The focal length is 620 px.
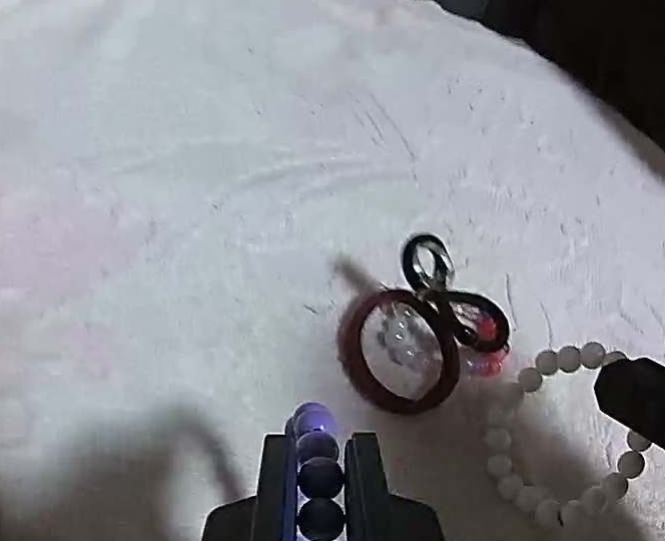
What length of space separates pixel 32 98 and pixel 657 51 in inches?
34.60

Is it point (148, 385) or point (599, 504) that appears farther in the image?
point (599, 504)

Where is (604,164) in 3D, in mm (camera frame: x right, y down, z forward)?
(229, -90, 478)

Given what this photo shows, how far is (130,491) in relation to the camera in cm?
17.1

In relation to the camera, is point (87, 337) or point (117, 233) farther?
point (117, 233)

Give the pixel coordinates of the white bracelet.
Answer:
(504, 473)

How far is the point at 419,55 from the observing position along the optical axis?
0.50m

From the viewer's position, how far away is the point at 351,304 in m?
0.26

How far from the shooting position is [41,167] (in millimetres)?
252

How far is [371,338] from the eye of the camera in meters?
0.24

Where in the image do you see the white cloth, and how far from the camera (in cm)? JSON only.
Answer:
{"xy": [12, 168], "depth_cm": 24.7}

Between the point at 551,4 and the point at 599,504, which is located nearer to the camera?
the point at 599,504

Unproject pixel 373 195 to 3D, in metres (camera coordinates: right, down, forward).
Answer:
(0.021, -0.038, 0.316)

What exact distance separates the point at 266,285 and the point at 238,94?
0.15 metres

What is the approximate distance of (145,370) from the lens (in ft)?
0.67

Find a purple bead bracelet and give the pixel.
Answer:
(319, 514)

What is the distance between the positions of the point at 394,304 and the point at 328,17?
338 mm

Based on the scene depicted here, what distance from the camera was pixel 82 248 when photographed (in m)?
0.23

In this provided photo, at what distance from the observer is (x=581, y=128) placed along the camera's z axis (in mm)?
518

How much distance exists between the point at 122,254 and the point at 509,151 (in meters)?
0.29
